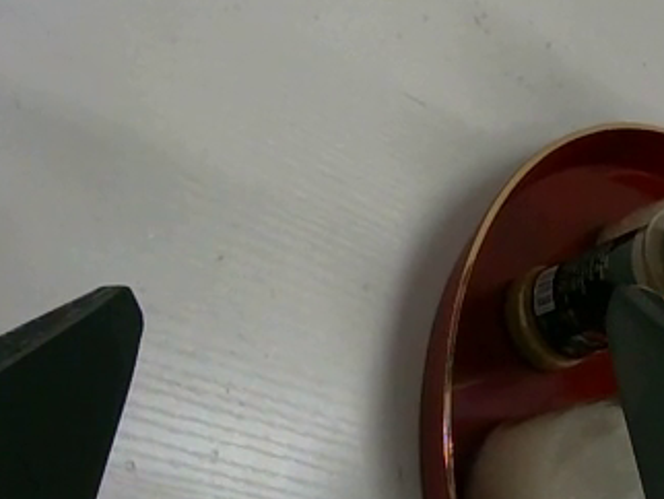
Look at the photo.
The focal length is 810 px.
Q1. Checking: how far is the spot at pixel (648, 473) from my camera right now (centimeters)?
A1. Its depth is about 12.5 cm.

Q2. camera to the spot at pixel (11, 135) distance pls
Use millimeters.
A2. The camera is 242 mm from the spot at pixel (11, 135).

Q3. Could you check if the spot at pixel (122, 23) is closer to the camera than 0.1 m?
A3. no

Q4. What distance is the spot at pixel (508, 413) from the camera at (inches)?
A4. 11.7 in from the camera.

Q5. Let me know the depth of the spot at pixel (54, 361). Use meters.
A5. It's 0.121 m away.

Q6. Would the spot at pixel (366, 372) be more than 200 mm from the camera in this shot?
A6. yes

